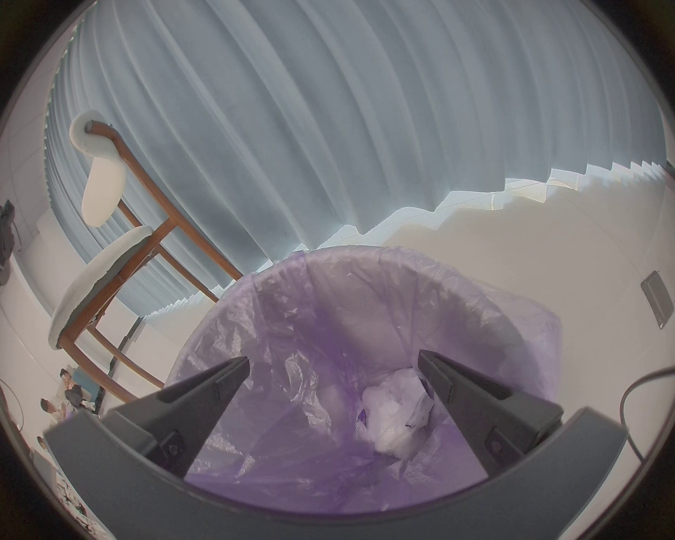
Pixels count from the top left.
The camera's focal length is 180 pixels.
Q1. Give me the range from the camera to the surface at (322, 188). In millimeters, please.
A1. 554 millimeters.

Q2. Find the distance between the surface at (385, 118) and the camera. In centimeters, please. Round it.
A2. 37 centimeters.

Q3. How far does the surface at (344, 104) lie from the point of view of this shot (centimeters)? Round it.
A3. 36 centimeters.

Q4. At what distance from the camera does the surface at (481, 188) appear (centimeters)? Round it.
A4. 42 centimeters.

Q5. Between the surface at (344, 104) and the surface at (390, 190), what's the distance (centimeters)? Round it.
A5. 28 centimeters.

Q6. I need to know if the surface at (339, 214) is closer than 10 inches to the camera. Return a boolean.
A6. False

